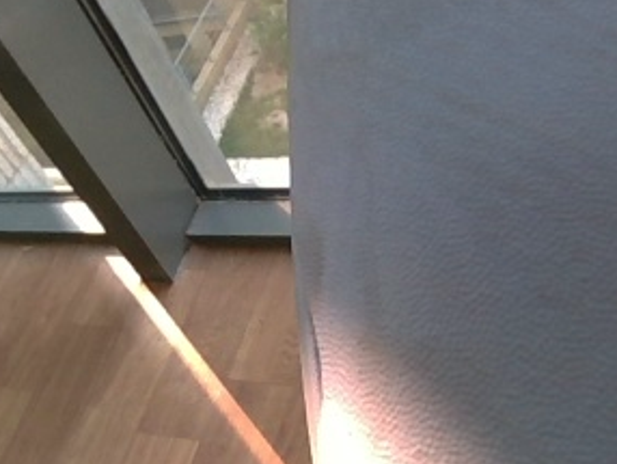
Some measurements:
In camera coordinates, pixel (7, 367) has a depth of 49.9 in.
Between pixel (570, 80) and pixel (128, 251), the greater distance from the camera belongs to pixel (128, 251).
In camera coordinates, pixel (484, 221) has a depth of 2.9 in.
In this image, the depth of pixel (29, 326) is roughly 51.9 in.
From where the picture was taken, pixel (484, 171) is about 2.9 in away.
